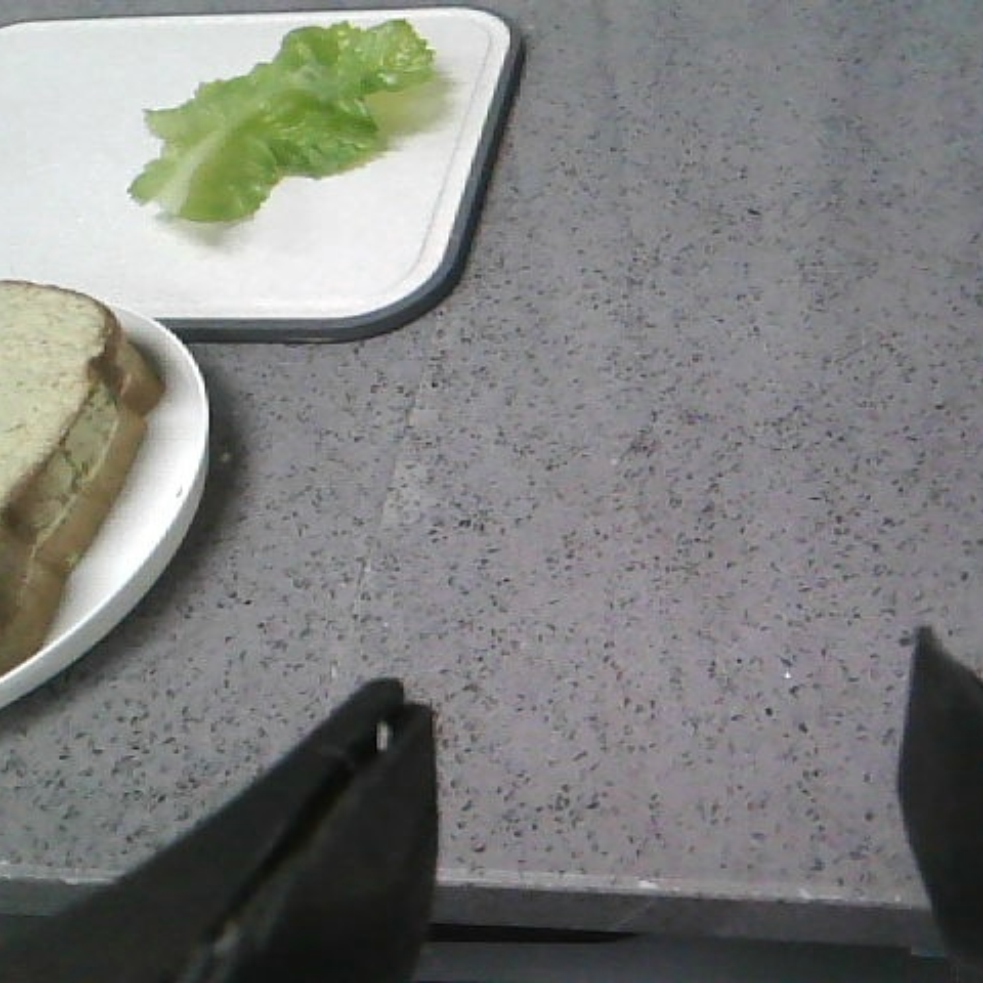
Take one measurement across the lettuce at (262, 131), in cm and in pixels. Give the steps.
Physical size ≈ 14.6 cm
Endpoints: (138, 200), (425, 42)
Size in the image = √((425 − 138)² + (200 − 42)²) = 328 px
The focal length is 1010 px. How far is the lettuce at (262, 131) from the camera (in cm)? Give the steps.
Depth = focal length × physical size ÷ size in the image = 1010 × 14.6 ÷ 328 = 45.0 cm
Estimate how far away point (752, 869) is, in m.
0.254
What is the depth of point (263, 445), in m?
0.356
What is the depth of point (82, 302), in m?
0.350
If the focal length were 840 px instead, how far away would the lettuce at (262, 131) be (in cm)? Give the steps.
Depth = focal length × physical size ÷ size in the image = 840 × 14.6 ÷ 328 = 37.4 cm
